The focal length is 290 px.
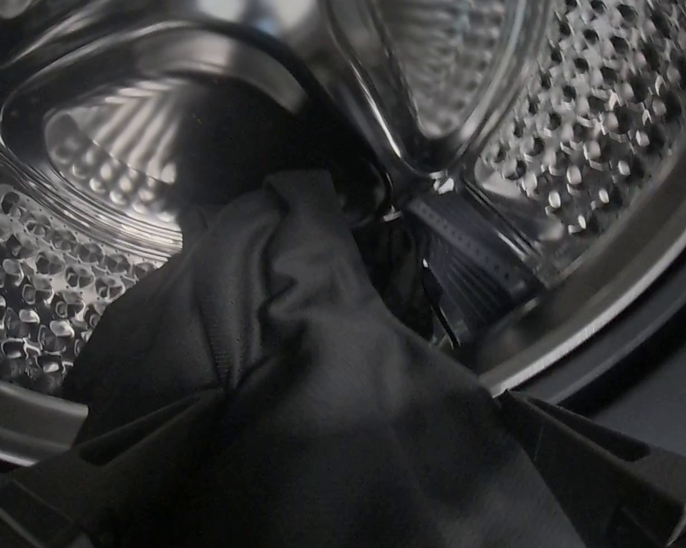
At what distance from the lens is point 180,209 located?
0.26m

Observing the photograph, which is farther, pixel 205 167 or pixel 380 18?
pixel 205 167

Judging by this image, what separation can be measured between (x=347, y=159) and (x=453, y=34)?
0.16 m

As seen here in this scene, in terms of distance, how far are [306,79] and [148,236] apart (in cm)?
21.1

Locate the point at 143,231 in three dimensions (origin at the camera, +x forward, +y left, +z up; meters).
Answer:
(0.255, 0.197, 0.039)

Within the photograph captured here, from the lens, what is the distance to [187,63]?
0.16 m

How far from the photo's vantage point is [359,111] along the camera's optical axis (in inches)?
8.68

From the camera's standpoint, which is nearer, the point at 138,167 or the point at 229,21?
the point at 229,21

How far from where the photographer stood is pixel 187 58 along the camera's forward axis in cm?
15.4

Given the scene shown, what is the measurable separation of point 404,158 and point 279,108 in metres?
0.13

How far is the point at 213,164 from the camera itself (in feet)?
0.77

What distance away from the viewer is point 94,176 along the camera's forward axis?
0.667ft

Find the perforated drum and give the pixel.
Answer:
[605,45]

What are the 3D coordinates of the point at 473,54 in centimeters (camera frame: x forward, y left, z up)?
(21.7, -12.3, 20.9)

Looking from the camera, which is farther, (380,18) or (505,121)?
(505,121)

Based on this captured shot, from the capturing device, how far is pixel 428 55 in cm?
20.7

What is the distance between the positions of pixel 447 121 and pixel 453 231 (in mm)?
126

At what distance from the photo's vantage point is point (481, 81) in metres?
0.23
